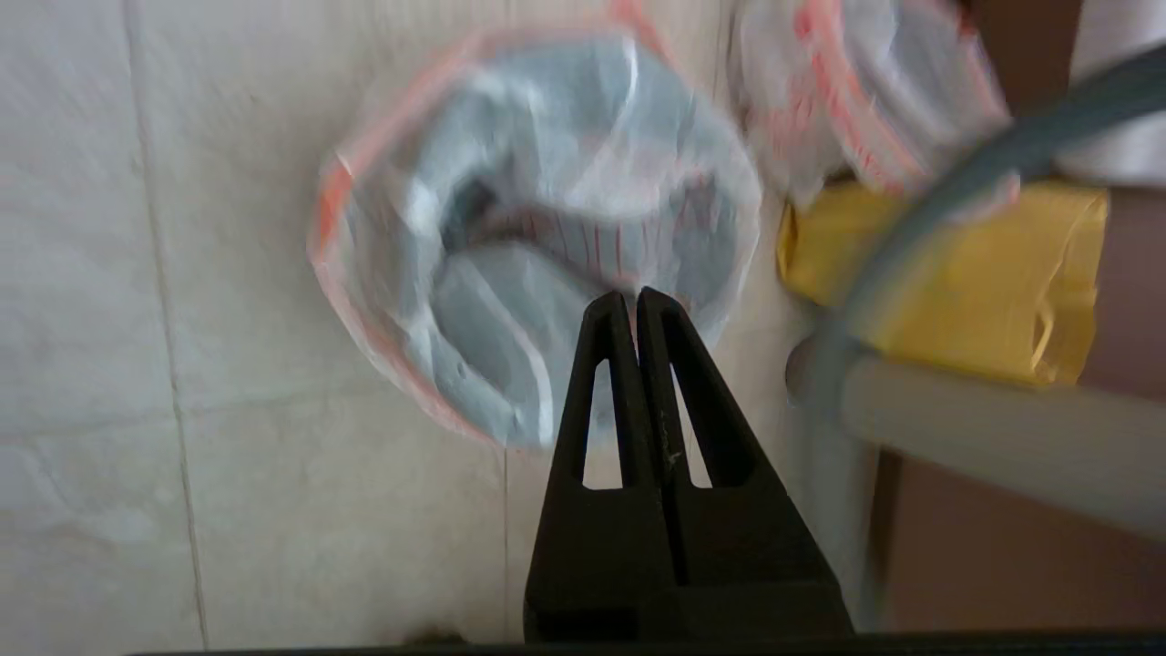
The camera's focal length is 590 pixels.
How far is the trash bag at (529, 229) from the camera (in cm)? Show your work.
Actual size ≈ 25.8 cm
Endpoints: (356, 340), (716, 110)
Size in the image = √((716 - 356)² + (340 - 110)²) = 427 px
Depth = focal length × actual size / size in the image = 590 × 25.8 / 427 = 35.6 cm
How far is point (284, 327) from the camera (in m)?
0.524
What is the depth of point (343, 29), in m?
0.508
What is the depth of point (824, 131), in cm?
72.1
